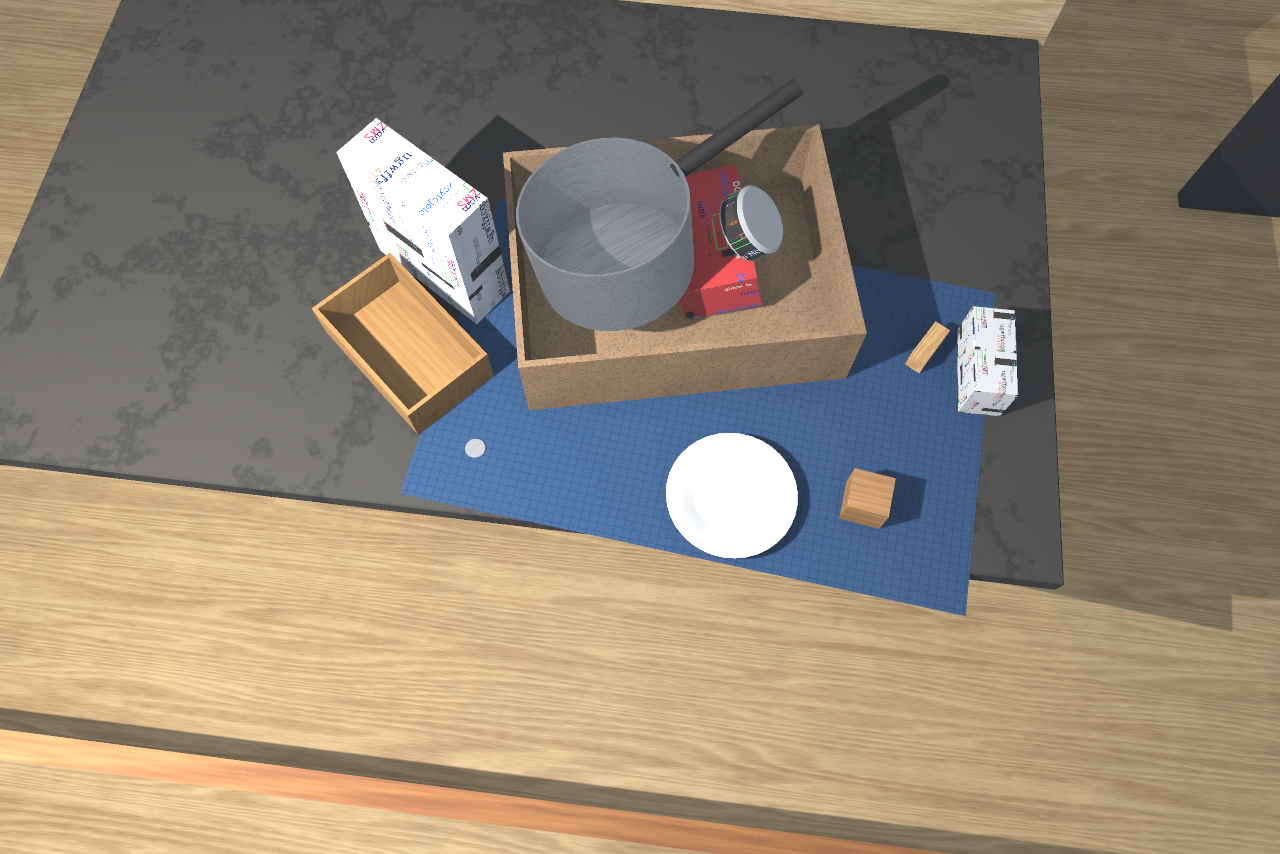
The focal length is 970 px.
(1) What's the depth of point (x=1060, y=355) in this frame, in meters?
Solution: Approximately 1.95 meters
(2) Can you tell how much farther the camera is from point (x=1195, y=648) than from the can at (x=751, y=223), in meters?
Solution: Approximately 0.60 meters
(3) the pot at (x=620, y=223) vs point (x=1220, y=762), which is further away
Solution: Point (x=1220, y=762)
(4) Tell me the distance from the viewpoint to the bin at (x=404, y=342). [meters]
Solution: Approximately 1.23 meters
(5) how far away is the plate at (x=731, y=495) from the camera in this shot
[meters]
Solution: Approximately 1.15 meters
